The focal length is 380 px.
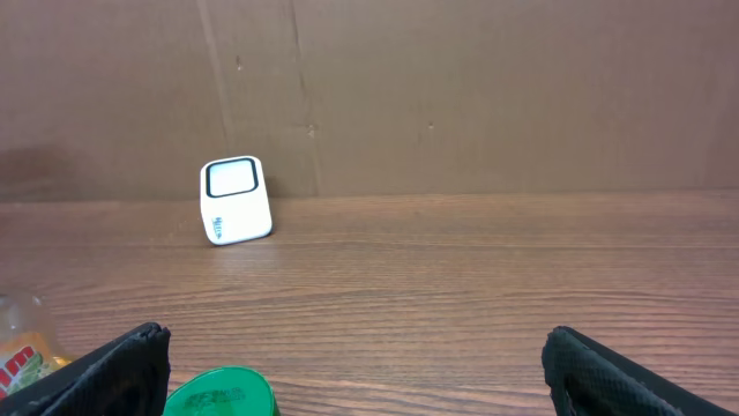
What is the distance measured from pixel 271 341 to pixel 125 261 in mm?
286

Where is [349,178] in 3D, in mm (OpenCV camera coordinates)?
(-29, -48, 635)

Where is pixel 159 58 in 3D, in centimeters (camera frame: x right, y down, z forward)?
(-33.0, -23.7, 59.3)

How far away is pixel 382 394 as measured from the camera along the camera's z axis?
293 mm

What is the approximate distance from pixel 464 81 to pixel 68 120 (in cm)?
69.1

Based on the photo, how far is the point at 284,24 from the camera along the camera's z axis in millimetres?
545

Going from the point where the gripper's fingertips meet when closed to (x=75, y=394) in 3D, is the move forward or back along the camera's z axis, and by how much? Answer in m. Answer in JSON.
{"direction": "back", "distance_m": 0.030}

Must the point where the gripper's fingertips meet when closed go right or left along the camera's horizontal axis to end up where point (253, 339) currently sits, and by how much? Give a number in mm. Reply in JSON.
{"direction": "left", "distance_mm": 108}

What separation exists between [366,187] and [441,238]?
185 millimetres

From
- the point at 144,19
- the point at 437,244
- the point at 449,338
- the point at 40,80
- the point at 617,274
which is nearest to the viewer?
the point at 449,338

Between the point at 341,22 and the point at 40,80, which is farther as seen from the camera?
the point at 40,80

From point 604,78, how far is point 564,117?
0.07m

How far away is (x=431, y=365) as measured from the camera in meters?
0.31

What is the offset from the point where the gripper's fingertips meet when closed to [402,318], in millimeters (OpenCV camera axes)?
(36, 75, 273)

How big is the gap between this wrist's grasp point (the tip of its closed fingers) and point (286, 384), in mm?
249

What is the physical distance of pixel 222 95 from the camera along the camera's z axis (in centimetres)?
60.4

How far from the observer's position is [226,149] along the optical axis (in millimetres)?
645

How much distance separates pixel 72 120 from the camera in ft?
2.19

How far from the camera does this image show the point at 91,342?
1.205 ft

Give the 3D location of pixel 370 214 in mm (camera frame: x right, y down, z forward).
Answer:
(6, 12, 580)

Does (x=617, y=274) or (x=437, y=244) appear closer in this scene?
(x=617, y=274)

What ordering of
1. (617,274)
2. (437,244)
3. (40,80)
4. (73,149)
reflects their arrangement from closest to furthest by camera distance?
(617,274), (437,244), (40,80), (73,149)

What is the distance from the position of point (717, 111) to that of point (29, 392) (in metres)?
0.72

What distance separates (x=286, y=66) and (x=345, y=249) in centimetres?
29.6

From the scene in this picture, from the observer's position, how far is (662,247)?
441 mm

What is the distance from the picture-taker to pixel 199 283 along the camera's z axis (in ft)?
1.46
